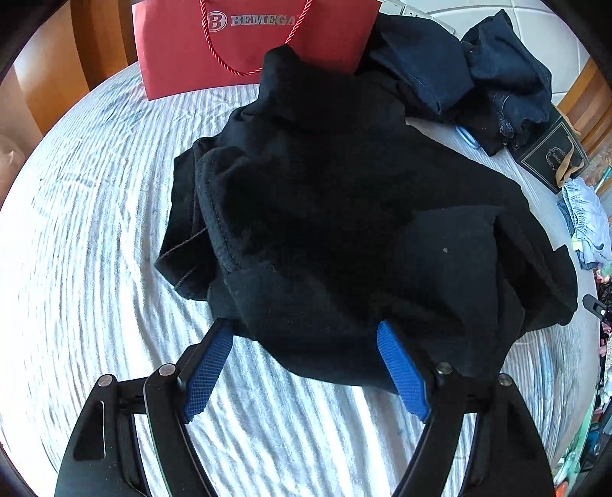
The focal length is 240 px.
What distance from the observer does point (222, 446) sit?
10.3 centimetres

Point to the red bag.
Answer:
(230, 42)

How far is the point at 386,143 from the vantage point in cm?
20.6

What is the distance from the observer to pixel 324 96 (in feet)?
0.65

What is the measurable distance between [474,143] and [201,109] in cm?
39.6

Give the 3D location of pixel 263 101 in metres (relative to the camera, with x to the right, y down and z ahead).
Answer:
(-0.034, -0.134, 0.169)

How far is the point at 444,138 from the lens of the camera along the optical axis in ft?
0.84

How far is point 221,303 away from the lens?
0.13m

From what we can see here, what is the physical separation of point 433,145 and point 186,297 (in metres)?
0.29

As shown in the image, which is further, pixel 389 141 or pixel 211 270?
pixel 389 141

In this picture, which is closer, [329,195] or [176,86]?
[329,195]

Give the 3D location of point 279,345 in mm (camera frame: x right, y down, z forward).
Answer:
(-12, 45, 112)

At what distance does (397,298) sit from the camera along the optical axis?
0.14 m

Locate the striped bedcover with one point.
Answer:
(96, 229)

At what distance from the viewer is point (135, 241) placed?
0.469 feet

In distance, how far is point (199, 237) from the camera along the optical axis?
0.13 meters

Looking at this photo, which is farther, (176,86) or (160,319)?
(176,86)

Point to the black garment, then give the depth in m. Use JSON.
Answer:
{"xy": [344, 229], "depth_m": 0.156}

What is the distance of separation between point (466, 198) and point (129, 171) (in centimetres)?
33.6

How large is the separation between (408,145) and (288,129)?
5.09 inches
